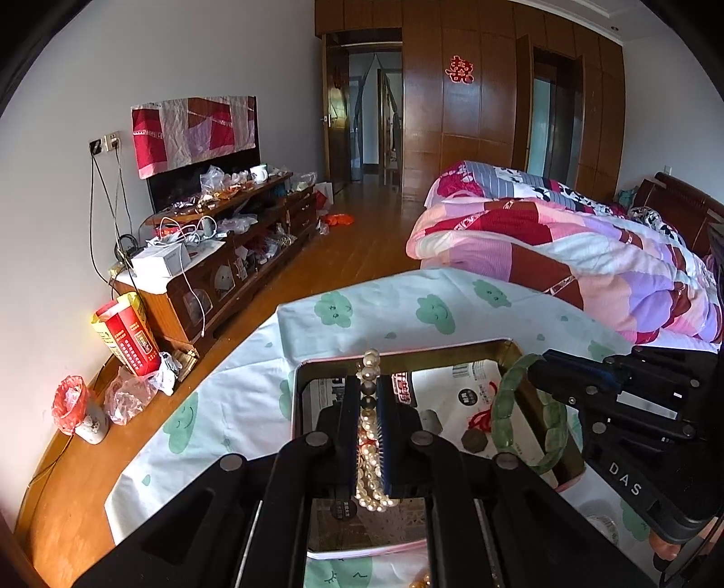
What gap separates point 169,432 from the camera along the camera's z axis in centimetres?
19.1

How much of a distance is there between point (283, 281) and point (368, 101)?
382.7 centimetres

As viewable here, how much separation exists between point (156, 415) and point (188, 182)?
1.130m

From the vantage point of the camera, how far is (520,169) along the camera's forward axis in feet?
7.374

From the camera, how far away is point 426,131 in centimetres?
245.9

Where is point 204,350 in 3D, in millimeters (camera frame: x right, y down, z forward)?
(-703, 168, 1068)

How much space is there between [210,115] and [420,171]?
7.576 feet

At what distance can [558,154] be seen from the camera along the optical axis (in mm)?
2406

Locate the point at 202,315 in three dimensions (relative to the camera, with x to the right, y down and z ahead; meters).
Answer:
(-0.694, 0.017, 1.048)

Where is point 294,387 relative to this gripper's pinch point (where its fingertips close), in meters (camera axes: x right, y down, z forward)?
(-0.052, 0.022, 0.067)

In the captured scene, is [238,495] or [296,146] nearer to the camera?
[238,495]

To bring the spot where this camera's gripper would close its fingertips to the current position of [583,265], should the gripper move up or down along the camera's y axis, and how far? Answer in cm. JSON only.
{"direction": "up", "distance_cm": 15.5}

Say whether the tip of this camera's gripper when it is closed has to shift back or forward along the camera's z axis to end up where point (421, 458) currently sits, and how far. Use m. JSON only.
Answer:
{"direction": "back", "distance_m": 0.058}

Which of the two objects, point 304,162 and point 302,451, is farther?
point 304,162

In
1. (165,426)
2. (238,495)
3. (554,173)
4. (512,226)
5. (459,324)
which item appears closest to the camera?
(238,495)

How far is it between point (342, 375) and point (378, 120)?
4768 mm

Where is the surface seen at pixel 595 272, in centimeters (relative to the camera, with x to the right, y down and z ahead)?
(57.9, -9.9, 51.4)

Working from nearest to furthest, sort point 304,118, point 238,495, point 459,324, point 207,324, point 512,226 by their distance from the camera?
point 238,495 < point 459,324 < point 512,226 < point 207,324 < point 304,118

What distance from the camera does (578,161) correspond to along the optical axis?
1943 mm

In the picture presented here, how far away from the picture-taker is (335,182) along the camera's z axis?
314.8 cm

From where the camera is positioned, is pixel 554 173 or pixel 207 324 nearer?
pixel 207 324

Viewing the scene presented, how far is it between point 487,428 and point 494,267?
1.394ft

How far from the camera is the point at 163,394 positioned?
2.912 ft

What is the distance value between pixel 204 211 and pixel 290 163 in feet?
4.809

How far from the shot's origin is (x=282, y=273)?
1.631 metres

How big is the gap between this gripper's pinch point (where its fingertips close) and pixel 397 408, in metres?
0.036

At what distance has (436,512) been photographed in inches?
1.97
